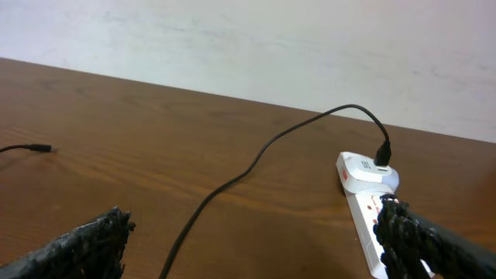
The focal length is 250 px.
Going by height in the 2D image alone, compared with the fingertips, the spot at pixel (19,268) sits lower.
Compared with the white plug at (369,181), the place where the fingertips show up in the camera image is lower.
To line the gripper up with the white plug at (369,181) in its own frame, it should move 0.154 m right and 0.110 m down.
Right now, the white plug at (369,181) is 0.271 m from the gripper tips.
